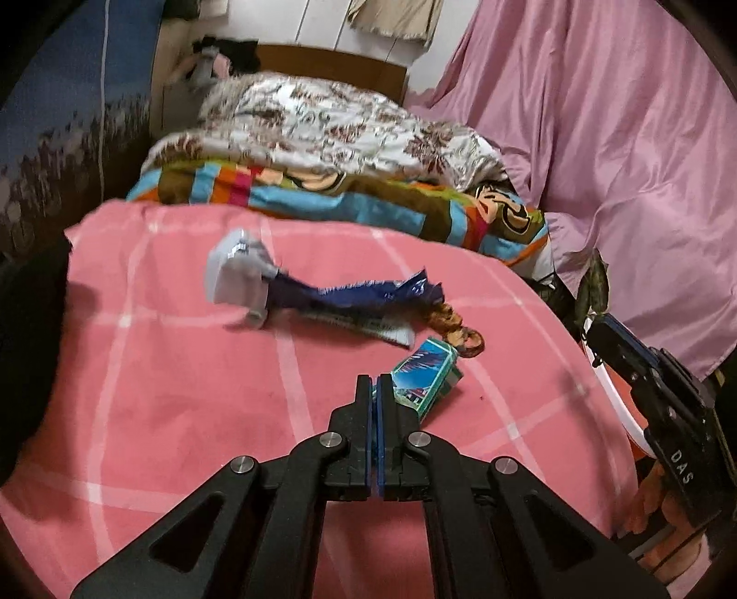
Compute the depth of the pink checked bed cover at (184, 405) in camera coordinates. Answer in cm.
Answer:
10.7 cm
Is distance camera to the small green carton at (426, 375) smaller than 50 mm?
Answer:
no
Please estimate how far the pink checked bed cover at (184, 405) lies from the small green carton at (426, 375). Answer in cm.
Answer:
11.9 cm
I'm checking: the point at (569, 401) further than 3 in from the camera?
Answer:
yes
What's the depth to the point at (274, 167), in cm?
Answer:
57.9 cm
